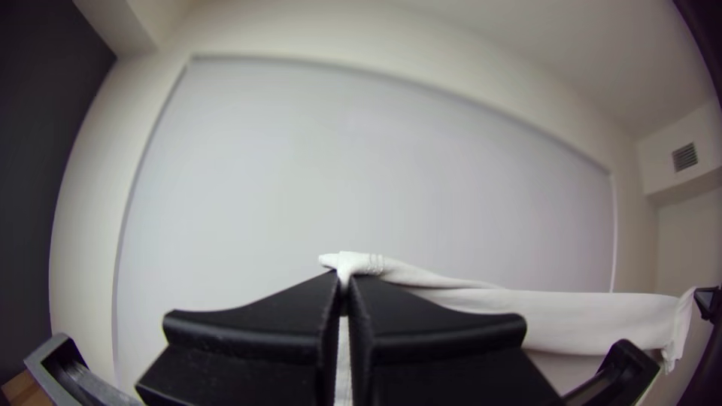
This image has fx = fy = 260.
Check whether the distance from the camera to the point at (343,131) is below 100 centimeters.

Yes.

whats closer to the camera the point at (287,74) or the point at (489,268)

The point at (489,268).

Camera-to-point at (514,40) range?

75.9 centimeters.

